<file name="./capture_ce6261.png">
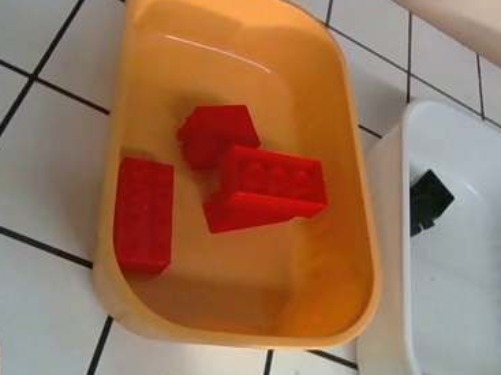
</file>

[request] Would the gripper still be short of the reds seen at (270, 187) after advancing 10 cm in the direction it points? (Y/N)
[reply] Y
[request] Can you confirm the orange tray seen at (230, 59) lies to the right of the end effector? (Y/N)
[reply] N
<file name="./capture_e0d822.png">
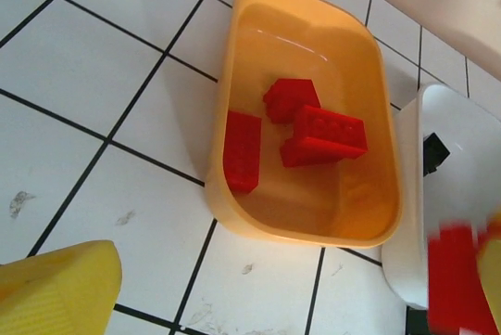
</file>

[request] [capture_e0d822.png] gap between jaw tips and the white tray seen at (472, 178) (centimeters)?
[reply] 43.0
